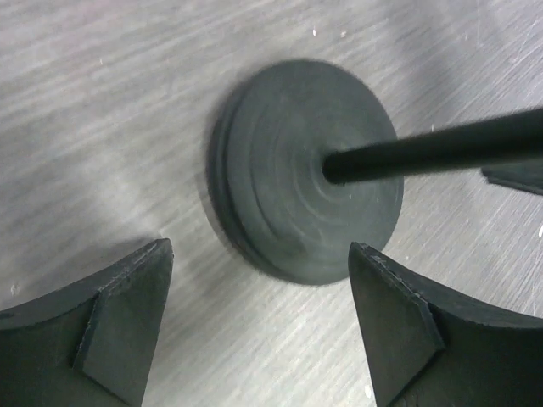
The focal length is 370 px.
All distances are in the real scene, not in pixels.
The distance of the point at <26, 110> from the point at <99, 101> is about 1.0 in.
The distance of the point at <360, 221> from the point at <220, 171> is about 3.1 in.
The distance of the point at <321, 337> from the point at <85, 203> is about 5.2 in.
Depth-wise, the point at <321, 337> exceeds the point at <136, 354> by 3.3 in.
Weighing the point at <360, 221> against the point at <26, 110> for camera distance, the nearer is the point at <26, 110>.
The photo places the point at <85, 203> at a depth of 5.5 in.
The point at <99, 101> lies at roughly 5.6 in from the camera.
